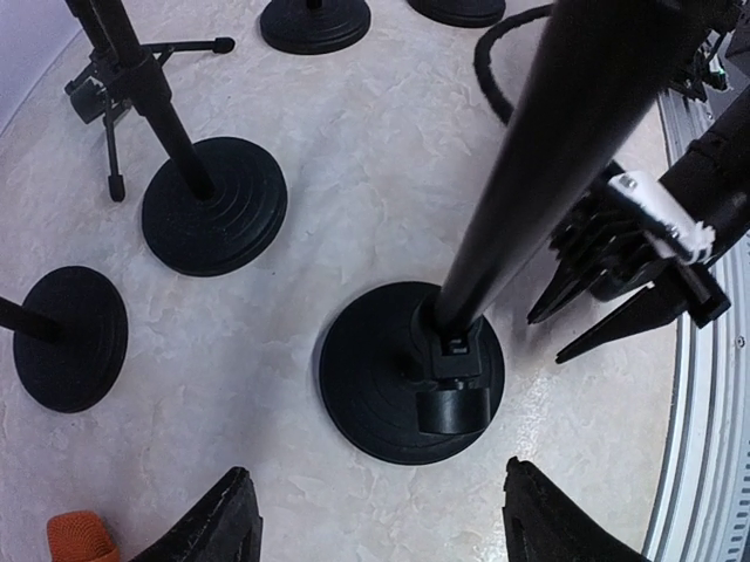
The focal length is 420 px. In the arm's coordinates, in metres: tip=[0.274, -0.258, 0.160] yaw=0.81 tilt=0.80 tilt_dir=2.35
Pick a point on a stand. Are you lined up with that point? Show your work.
Stand: pixel (68, 324)
Spot straight below the gripper: (373, 452)
Error right in the image ≈ -0.214 m
Error up in the image ≈ 0.071 m
Image right, in the arm's axes = (cos(yaw), sin(yaw)) = (cos(0.81), sin(0.81)) = (0.689, 0.724)
Image up, in the arm's axes = (-sin(yaw), cos(yaw)) = (-0.724, 0.689)
Move = error right × image right + error up × image up = -0.214 × (0.689, 0.724) + 0.071 × (-0.724, 0.689) = (-0.199, -0.106) m
New position = tip + move = (0.274, -0.258) + (-0.199, -0.106) = (0.075, -0.364) m
Length of the move = √((-0.199)² + (-0.106)²) = 0.225 m
Lined up (within 0.02 m)? 0.225 ≥ 0.02, so no
